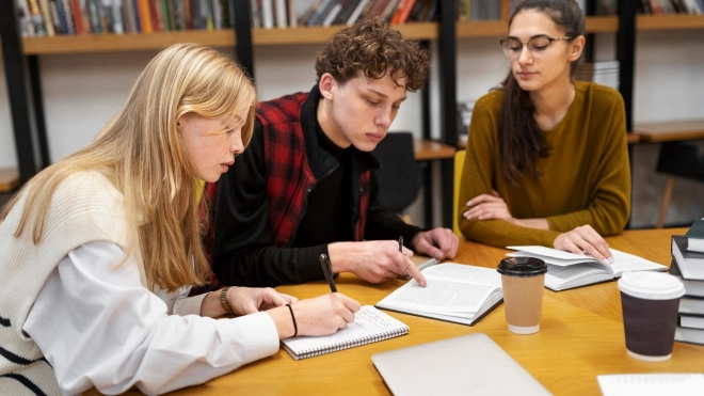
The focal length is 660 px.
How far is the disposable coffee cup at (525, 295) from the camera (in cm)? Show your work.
Edge pixels: (521, 257), (521, 334)
True size ≈ 13.6 cm
Size in the image = 334 − 257 = 77 px
Depth = focal length × true size / size in the image = 660 × 13.6 / 77 = 116.6 cm
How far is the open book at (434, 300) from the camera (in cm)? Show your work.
Edge pixels: (376, 305), (500, 276)
True size ≈ 25.8 cm
Size in the image = √((500 − 376)² + (305 − 276)²) = 127 px
Depth = focal length × true size / size in the image = 660 × 25.8 / 127 = 134.1 cm
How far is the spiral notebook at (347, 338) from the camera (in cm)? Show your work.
Edge pixels: (282, 346), (396, 318)
True size ≈ 20.5 cm
Size in the image = √((396 − 282)² + (346 − 318)²) = 117 px
Depth = focal length × true size / size in the image = 660 × 20.5 / 117 = 115.6 cm
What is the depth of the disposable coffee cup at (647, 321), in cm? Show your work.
Edge pixels: (651, 271), (651, 361)
True size ≈ 14.0 cm
Size in the image = 361 − 271 = 90 px
Depth = focal length × true size / size in the image = 660 × 14.0 / 90 = 102.7 cm
